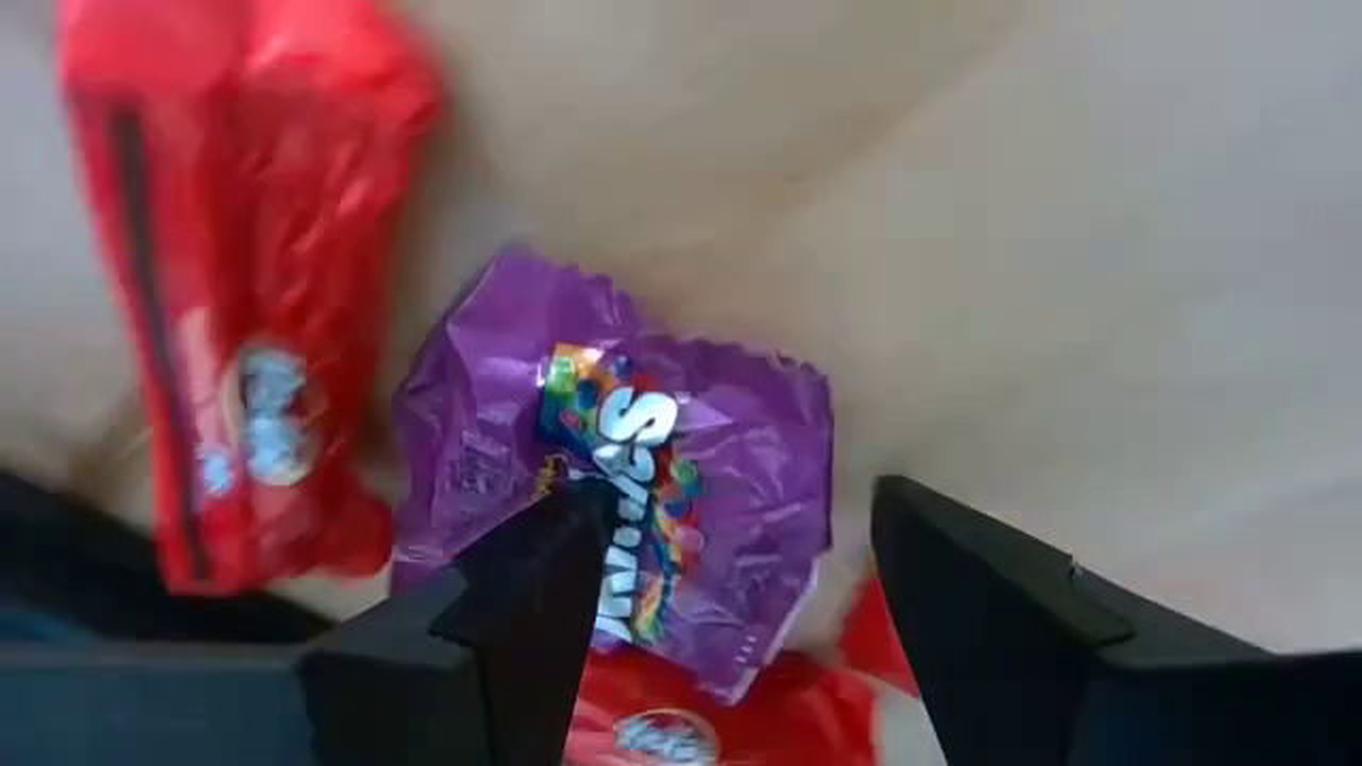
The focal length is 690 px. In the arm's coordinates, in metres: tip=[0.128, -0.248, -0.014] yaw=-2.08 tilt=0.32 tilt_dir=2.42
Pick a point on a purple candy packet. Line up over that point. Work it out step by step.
Purple candy packet: at (628, 501)
Where the gripper would land: (749, 509)
Gap right in the image: about -0.017 m
Gap up in the image: about 0.009 m
Image right, in the arm's axes = (cos(yaw), sin(yaw)) = (cos(-2.08), sin(-2.08)) = (-0.487, -0.873)
Image up, in the arm's axes = (-sin(yaw), cos(yaw)) = (0.873, -0.487)
Move = gap right * image right + gap up * image up = -0.017 * (-0.487, -0.873) + 0.009 * (0.873, -0.487) = (0.016, 0.010) m
Target = tip + move = (0.128, -0.248) + (0.016, 0.010) = (0.144, -0.238) m
Distance to move = sqrt(0.016^2 + 0.010^2) = 0.019 m
Lined up already (within 0.02 m)? 0.019 < 0.02, so yes
